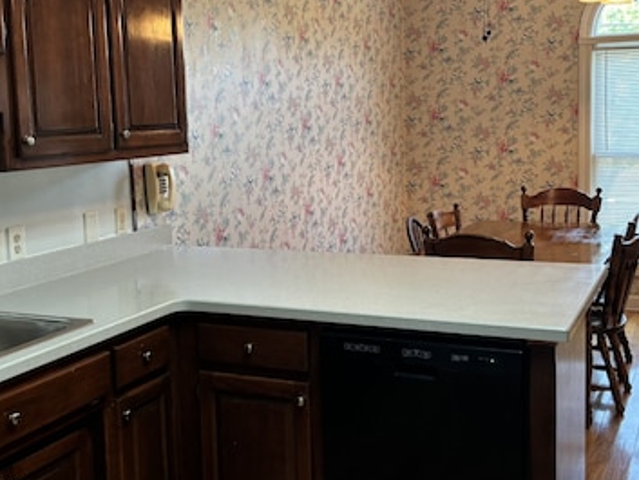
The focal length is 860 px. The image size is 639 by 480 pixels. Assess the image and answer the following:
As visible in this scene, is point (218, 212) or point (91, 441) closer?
point (91, 441)

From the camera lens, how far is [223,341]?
8.58 ft

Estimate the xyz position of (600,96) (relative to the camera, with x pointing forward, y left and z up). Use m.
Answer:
(6.21, -2.00, 1.03)

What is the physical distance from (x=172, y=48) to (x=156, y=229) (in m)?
0.81

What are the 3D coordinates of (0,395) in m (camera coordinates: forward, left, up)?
(2.00, 0.74, -0.36)

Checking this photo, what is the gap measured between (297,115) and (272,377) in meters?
2.64

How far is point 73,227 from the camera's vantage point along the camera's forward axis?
122 inches

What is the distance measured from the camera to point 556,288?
2.63 m

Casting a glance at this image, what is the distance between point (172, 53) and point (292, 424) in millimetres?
1397

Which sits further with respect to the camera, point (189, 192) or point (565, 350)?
point (189, 192)

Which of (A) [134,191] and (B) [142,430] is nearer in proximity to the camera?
(B) [142,430]

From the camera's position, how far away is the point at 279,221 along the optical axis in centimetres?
474

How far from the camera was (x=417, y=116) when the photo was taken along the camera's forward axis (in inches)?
265

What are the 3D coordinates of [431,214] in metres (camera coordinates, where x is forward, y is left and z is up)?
(4.55, -0.59, 0.13)

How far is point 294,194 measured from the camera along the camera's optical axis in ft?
16.1

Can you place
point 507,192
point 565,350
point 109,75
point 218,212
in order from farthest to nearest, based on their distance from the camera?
point 507,192 > point 218,212 > point 109,75 > point 565,350

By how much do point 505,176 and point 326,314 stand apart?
440 centimetres

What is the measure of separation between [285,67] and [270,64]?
0.58 feet

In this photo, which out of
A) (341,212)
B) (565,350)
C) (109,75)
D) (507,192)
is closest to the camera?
(565,350)

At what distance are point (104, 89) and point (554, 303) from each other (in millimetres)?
1537

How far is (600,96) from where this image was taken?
621 cm

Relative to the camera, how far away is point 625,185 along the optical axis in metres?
6.26

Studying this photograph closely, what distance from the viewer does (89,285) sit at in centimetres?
285
